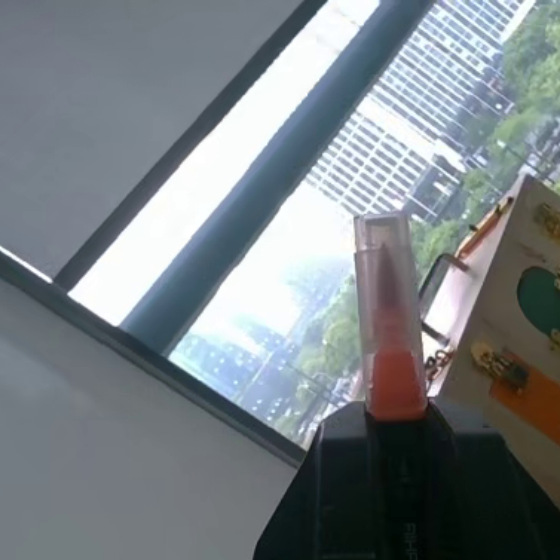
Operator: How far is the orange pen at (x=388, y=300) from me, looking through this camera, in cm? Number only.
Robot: 9.5
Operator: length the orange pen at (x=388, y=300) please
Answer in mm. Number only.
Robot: 35
